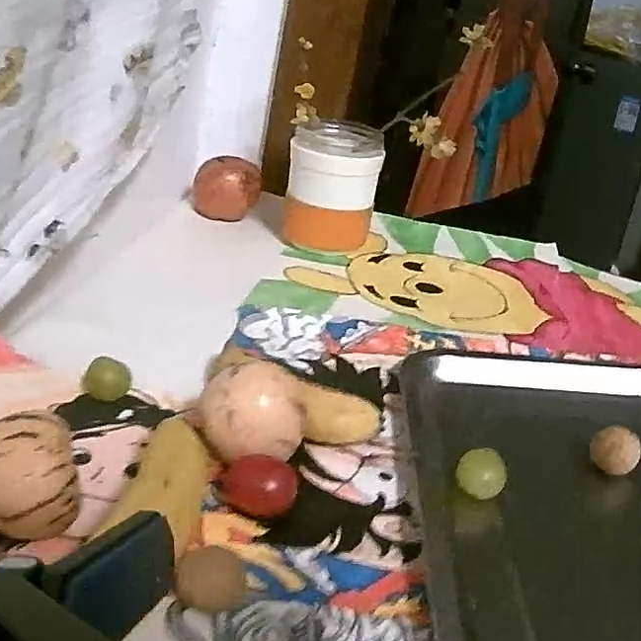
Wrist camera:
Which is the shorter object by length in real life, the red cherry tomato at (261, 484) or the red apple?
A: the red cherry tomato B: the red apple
A

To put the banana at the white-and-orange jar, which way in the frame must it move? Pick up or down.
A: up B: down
A

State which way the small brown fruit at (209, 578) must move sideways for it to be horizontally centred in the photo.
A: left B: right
B

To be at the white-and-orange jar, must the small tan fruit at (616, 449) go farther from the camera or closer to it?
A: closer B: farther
B

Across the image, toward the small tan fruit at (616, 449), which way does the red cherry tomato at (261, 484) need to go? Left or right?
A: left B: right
B

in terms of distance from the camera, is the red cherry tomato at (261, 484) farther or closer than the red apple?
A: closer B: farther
A

